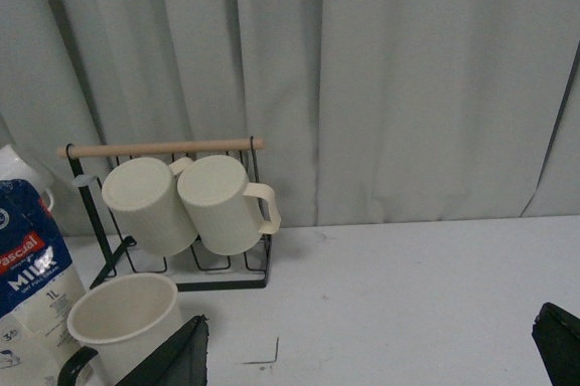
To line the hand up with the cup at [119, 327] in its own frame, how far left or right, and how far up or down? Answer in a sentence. You'd move 21.4 cm to the left and 21.9 cm down.
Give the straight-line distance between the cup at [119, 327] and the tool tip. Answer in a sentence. The gap is 37.8 cm.
